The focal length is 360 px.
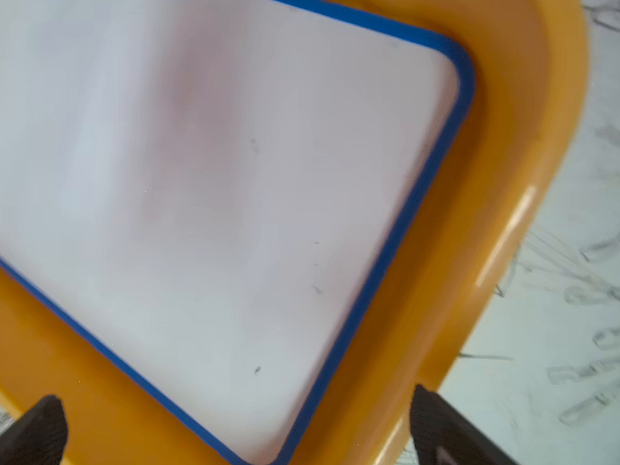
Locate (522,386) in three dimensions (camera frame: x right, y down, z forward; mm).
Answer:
(90, 63, 184)

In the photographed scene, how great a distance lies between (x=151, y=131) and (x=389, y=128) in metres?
0.121

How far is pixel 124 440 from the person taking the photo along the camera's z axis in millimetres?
175

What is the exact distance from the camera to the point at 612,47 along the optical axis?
16.2cm

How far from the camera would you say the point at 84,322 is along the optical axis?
0.204 meters

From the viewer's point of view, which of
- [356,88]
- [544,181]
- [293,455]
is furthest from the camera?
[293,455]

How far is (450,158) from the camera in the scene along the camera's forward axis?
6.23 inches

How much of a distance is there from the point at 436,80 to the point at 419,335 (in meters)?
0.093

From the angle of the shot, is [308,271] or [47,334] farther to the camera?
[47,334]

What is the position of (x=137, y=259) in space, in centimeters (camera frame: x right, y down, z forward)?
(-10.0, 1.5, 19.2)

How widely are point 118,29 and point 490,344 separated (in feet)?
0.778

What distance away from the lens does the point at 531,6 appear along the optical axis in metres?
0.106

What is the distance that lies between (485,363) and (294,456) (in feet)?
0.323

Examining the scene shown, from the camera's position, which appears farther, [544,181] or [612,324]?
[612,324]

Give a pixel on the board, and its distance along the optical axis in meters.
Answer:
(178,178), 0.181 meters

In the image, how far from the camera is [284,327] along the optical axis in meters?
0.177

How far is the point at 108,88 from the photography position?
0.591 ft

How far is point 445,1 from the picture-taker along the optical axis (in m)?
0.135
